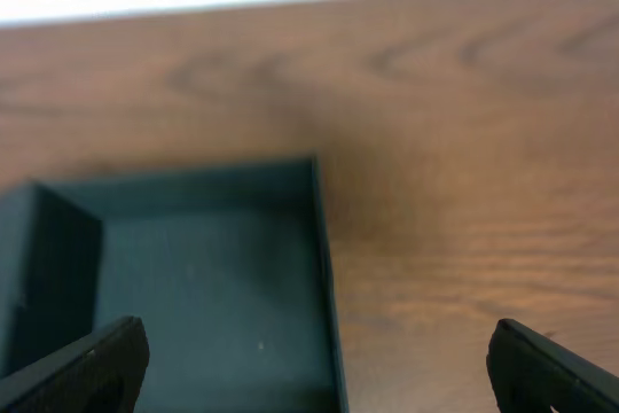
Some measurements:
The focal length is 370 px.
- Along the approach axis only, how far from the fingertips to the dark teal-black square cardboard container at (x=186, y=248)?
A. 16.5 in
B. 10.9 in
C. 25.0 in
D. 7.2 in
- D
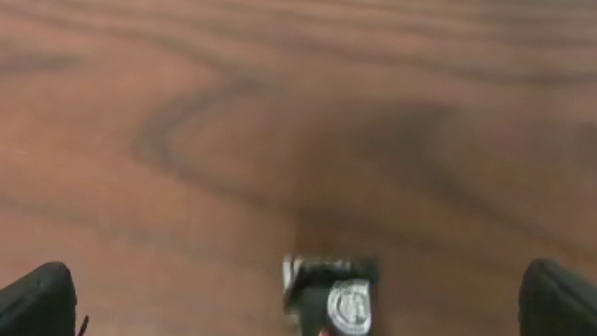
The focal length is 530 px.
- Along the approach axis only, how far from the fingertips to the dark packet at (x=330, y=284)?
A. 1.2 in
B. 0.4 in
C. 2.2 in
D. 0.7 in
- C
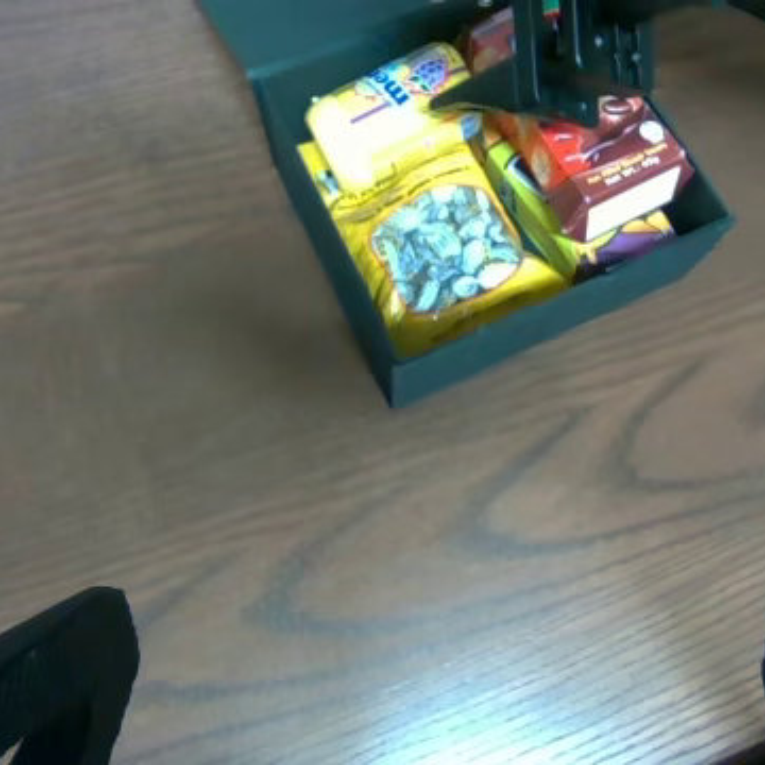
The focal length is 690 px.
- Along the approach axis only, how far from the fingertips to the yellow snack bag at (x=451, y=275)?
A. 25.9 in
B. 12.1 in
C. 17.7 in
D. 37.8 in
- B
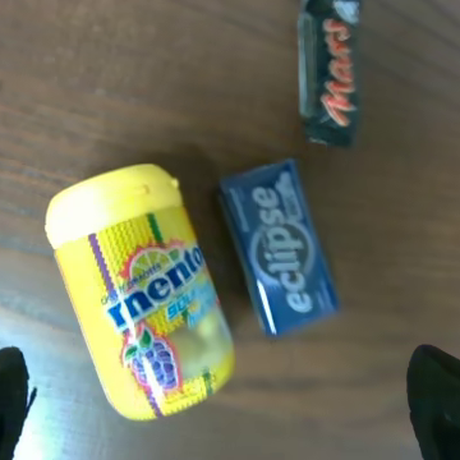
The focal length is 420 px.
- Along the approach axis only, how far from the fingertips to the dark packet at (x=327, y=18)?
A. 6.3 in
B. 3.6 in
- A
